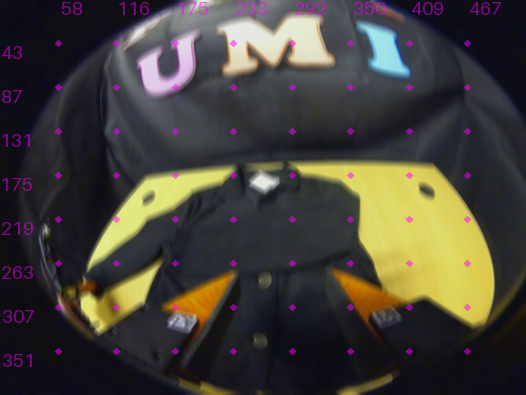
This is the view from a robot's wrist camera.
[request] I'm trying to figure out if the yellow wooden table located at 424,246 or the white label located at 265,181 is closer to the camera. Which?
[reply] the yellow wooden table
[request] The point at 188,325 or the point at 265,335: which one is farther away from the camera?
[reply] the point at 265,335
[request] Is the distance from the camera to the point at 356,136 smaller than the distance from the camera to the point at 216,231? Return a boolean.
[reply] false
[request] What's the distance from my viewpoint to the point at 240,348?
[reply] 15.3 centimeters
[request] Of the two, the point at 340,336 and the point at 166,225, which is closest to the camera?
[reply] the point at 340,336
